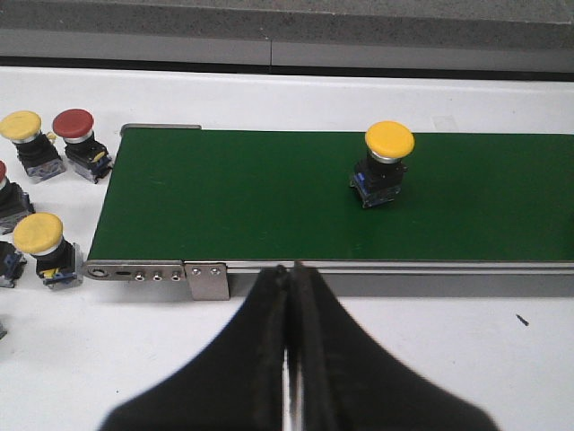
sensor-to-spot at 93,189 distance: 47.5cm
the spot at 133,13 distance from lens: 52.5cm
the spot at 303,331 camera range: 8.6cm
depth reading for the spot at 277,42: 56.9cm
